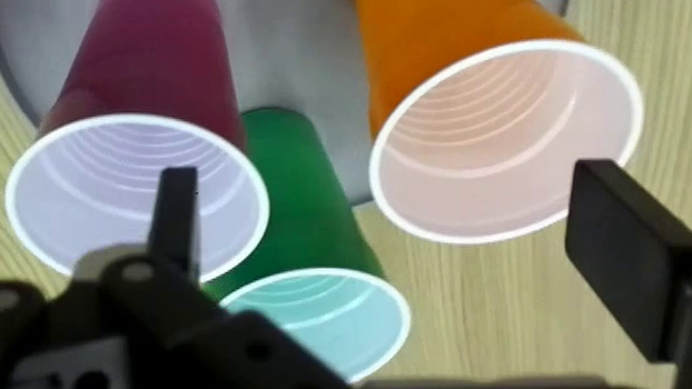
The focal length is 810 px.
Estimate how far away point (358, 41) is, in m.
0.390
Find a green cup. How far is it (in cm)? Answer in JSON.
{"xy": [329, 301], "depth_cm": 37.8}
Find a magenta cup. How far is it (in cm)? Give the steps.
Location: (141, 118)
Edge pixels: (16, 164), (236, 107)
Size in pixels = √((236 - 16)² + (164 - 107)²) = 227 px
Actual size ≈ 7.8 cm
Depth = focal length × actual size / size in pixels = 810 × 7.8 / 227 = 27.8 cm
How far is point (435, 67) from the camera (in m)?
0.258
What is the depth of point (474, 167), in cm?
32.5
